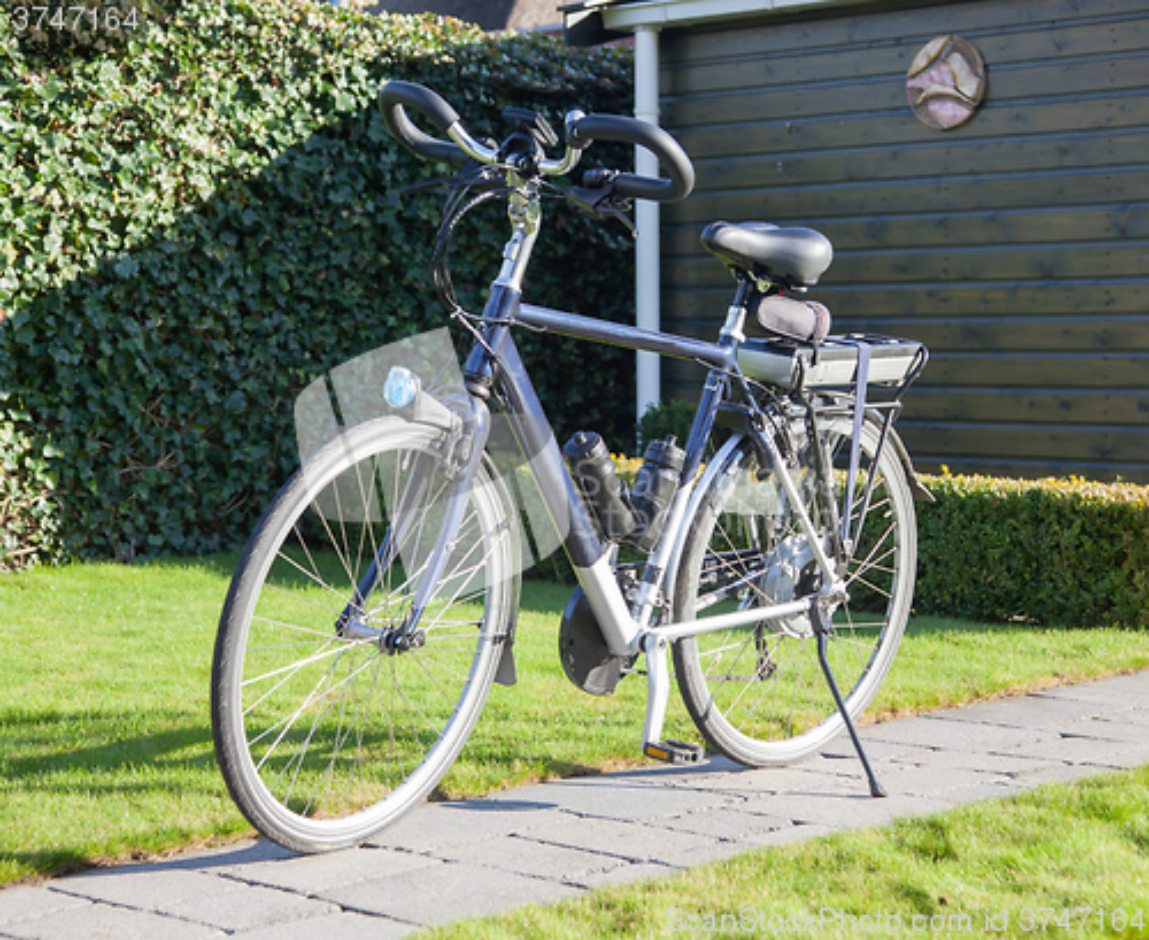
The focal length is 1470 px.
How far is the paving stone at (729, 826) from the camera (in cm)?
306.2
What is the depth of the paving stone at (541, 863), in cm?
281.4
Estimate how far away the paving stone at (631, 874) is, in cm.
271.5
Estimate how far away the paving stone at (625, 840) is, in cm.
294.3
